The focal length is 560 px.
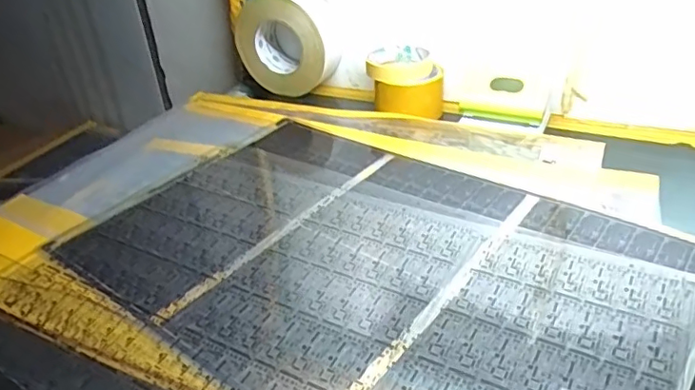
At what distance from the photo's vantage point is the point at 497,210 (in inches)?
20.75

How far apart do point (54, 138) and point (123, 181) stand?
73.6 cm

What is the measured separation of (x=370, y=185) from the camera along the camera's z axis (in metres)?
0.585

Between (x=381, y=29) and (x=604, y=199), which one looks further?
(x=381, y=29)

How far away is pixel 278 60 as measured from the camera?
827 mm

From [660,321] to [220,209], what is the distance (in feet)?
1.283

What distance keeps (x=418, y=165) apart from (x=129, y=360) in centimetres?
35.0

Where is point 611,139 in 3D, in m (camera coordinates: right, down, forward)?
(0.318, -0.067, 0.672)

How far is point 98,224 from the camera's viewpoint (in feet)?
1.806

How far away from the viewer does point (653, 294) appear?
419mm

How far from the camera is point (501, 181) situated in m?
0.571

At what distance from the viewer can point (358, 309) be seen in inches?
16.79

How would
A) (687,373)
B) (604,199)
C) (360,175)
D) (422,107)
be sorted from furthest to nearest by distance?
1. (422,107)
2. (360,175)
3. (604,199)
4. (687,373)

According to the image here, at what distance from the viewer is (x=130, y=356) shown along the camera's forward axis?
0.404m

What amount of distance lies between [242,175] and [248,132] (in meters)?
0.123

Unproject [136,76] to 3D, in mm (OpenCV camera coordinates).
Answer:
(-456, -256, 1212)

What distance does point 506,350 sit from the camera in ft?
1.256

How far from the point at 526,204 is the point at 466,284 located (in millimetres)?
132

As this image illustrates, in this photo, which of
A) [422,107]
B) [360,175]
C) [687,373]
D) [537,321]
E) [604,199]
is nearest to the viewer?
[687,373]

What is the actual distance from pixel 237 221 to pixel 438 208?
0.195 m

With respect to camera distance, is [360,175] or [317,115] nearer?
[360,175]

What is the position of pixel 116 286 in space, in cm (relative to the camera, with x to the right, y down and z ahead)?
(-19.3, 7.7, 46.4)

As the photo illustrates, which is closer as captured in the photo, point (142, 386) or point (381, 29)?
point (142, 386)
